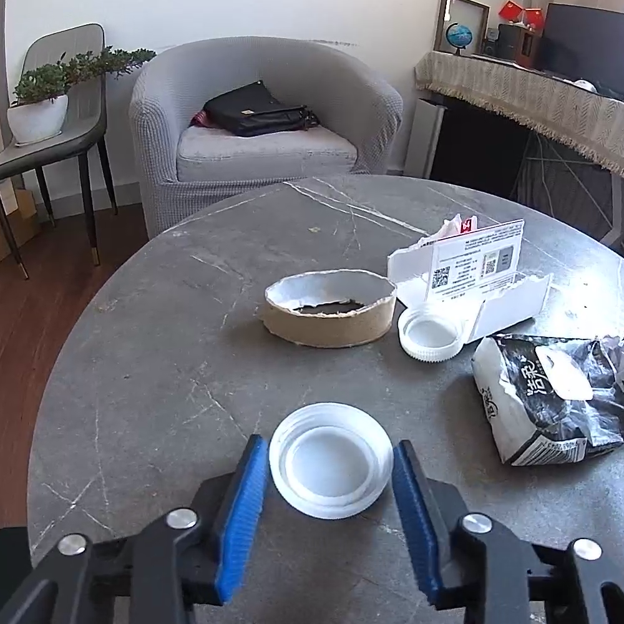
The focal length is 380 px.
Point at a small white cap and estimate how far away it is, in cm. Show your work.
Pixel: (431, 336)
Edge pixels: (399, 321), (460, 350)
Span in the image = sqrt((460 - 399)**2 + (350 - 321)**2) = 68 px
True span ~ 3.1 cm
Distance from the camera = focal length * true span / span in the image = 380 * 3.1 / 68 = 17.3 cm
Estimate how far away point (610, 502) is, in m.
0.12
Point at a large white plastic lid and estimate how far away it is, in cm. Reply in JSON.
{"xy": [331, 452], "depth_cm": 12.8}
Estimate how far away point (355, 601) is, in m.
0.10
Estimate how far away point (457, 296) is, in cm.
19.0
